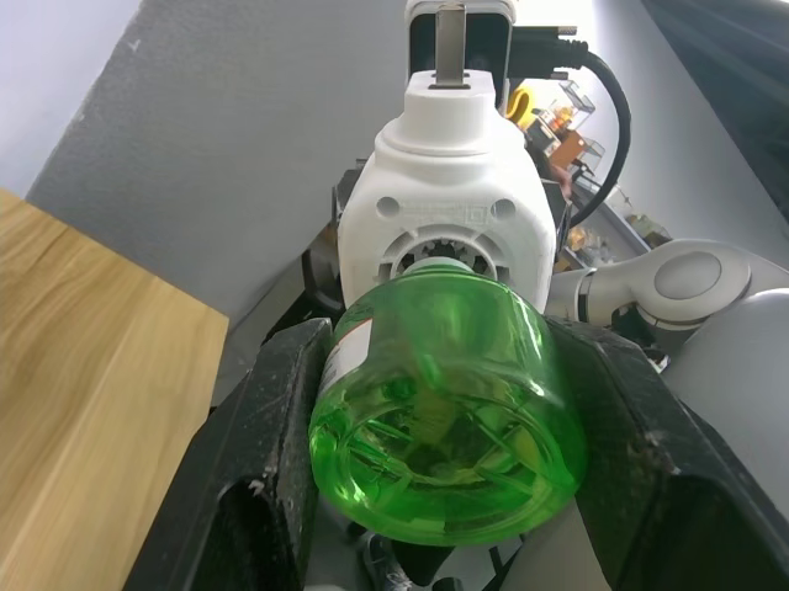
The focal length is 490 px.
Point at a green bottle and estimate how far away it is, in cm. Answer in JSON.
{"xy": [448, 437], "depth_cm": 7.6}
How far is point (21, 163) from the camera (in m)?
0.574
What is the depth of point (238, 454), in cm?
6.0
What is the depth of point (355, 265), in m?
0.122
